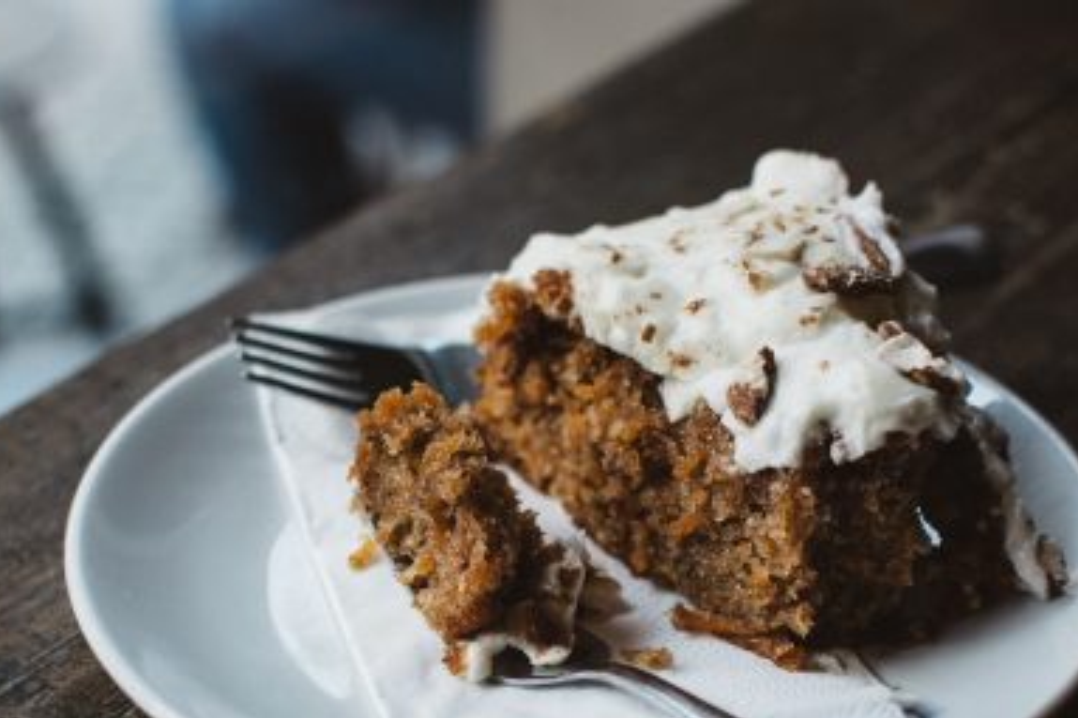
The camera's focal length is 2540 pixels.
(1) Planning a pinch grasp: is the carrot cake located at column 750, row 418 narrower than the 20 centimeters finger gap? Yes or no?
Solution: Yes.
